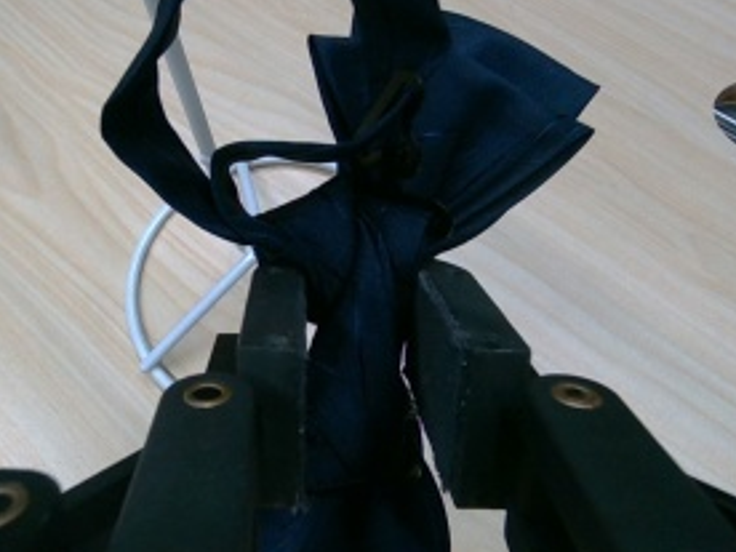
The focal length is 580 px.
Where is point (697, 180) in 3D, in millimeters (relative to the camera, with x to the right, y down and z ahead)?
(155, -46, 292)

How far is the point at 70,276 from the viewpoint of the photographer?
10.44 inches

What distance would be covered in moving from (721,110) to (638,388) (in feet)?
0.557

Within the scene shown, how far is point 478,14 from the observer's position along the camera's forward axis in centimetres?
33.9

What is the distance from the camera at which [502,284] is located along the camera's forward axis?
26.7cm

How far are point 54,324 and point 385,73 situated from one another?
0.210 meters

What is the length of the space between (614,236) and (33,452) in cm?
27.3

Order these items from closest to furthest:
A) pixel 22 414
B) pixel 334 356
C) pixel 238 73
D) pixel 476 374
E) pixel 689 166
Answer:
pixel 476 374 → pixel 334 356 → pixel 22 414 → pixel 689 166 → pixel 238 73

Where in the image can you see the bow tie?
[433, 137]

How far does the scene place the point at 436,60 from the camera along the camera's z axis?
12.1 cm

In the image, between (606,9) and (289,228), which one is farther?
(606,9)

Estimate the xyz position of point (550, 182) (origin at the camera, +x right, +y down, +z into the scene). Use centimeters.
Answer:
(8.7, -4.5, 29.0)

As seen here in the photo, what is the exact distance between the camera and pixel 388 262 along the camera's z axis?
10.8 cm

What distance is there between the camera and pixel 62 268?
0.875ft

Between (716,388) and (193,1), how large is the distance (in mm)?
342

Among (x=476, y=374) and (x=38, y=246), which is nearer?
(x=476, y=374)

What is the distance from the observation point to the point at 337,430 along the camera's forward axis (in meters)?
0.098

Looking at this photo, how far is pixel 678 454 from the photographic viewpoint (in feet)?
0.782
